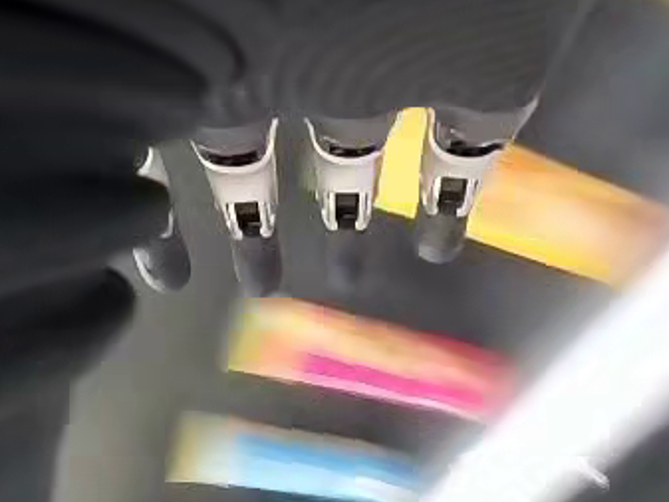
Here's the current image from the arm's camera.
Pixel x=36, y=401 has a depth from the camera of 5.9 cm.
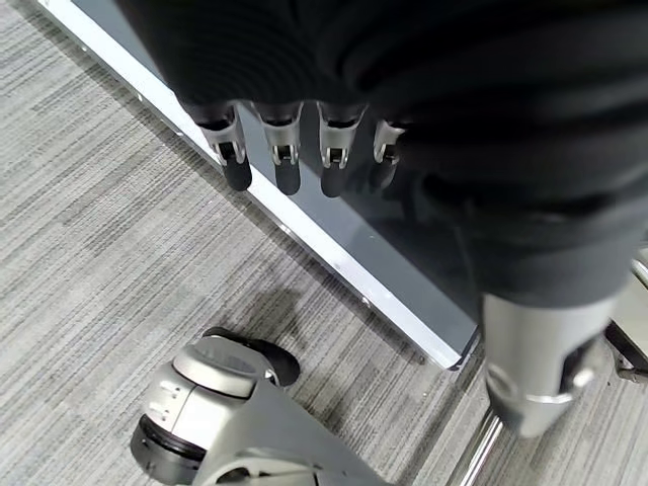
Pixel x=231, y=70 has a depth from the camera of 6.5 cm.
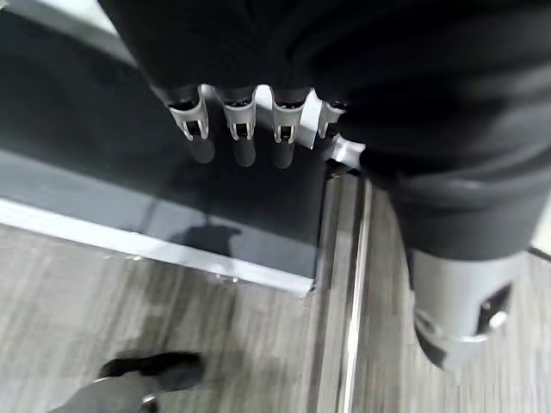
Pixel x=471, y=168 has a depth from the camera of 4.8 cm.
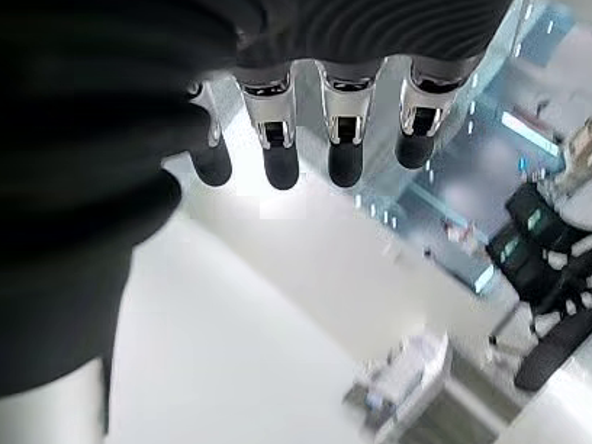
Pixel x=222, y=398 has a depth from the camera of 130.1 cm.
